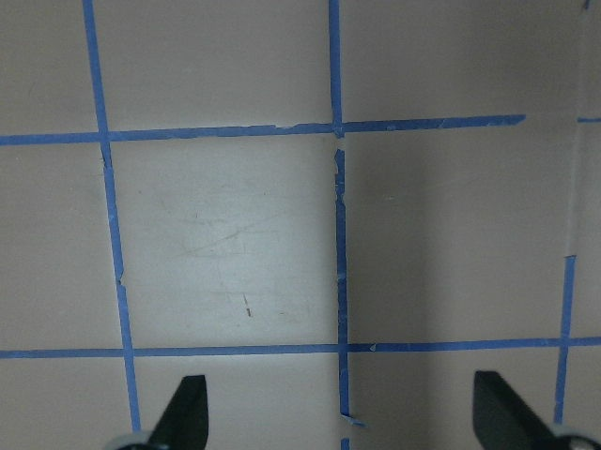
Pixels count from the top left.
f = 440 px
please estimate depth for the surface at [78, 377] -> Roughly 49.7 centimeters from the viewpoint.
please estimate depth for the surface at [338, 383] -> Roughly 49.0 centimeters from the viewpoint.
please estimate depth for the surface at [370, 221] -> Roughly 45.4 centimeters from the viewpoint.
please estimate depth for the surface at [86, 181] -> Roughly 45.4 centimeters from the viewpoint.
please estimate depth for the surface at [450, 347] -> Roughly 47.8 centimeters from the viewpoint.
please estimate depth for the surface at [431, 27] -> Roughly 41.7 centimeters from the viewpoint.
